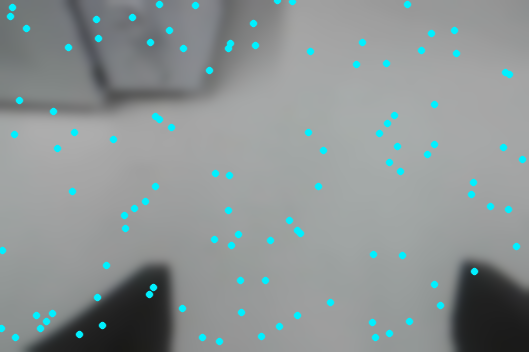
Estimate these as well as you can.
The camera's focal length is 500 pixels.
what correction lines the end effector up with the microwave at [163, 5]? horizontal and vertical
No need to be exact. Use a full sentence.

The lateral and vertical move bringing the gripper in line with the microwave at [163, 5] is 5 inches to the left and 2 inches up.

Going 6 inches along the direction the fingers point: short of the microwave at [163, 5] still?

yes

